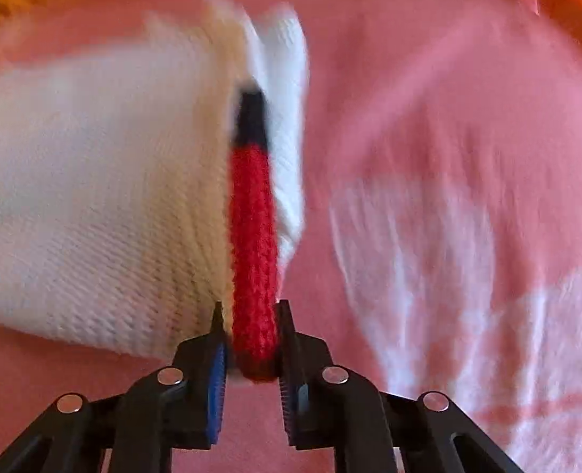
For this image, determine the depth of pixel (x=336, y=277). 18.3 centimeters
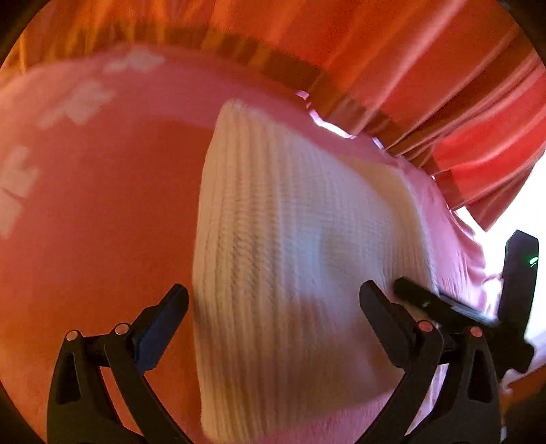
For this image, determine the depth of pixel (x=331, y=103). 34.2 centimeters
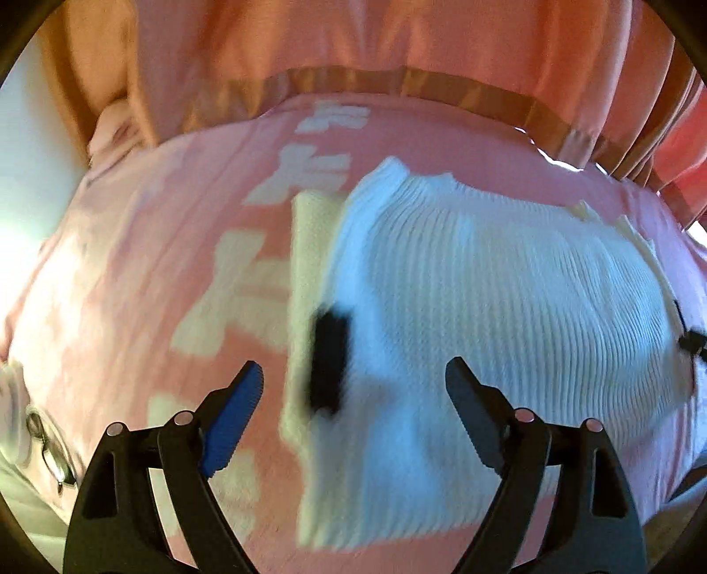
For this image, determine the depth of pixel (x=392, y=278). 18.3 centimeters
